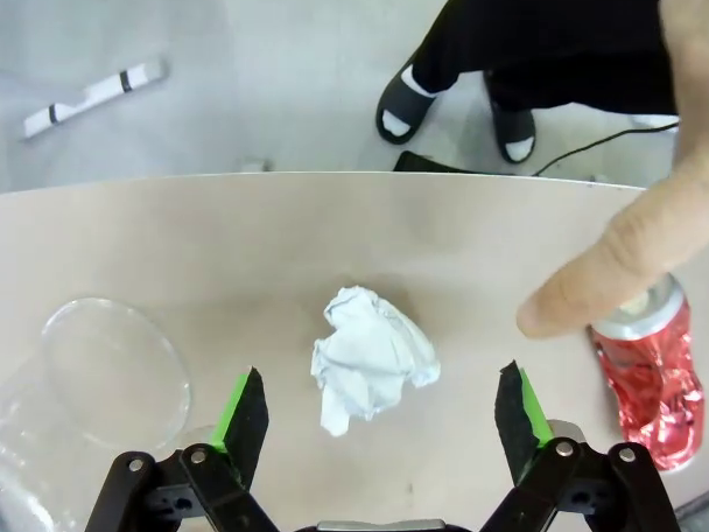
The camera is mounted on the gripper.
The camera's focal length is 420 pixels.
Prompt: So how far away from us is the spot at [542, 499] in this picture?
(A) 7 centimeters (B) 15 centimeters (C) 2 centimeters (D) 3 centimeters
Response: A

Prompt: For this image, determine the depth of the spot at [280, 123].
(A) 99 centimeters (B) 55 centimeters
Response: A

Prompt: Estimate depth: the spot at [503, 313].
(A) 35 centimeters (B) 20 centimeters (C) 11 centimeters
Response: B

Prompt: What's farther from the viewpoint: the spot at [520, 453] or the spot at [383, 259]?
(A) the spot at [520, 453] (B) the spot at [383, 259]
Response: B

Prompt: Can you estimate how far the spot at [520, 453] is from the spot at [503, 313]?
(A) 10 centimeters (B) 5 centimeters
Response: A

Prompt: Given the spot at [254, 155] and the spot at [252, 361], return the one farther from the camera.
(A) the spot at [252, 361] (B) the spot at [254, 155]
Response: B

